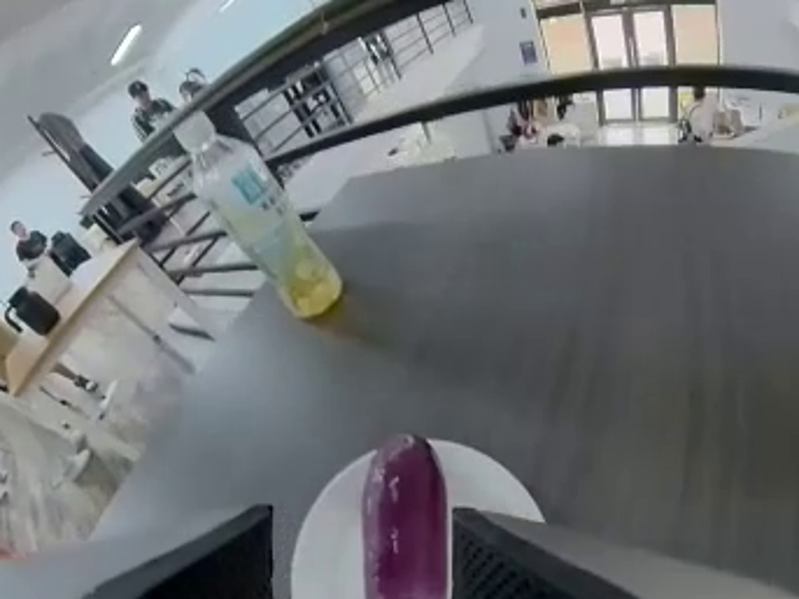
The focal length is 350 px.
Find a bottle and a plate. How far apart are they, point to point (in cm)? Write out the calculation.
Bottle: at (264, 231), depth ≈ 29.1 cm
Plate: at (329, 574), depth ≈ 18.4 cm
Difference across the image ≈ 24.0 cm
Depth difference = 29.1 − 18.4 = 10.7 cm
Straight-line distance = √(difference across the image² + depth difference²) = √(24.0² + 10.7²) = 26.3 cm
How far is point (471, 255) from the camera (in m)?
0.31
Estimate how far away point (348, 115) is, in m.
3.49
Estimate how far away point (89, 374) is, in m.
2.39
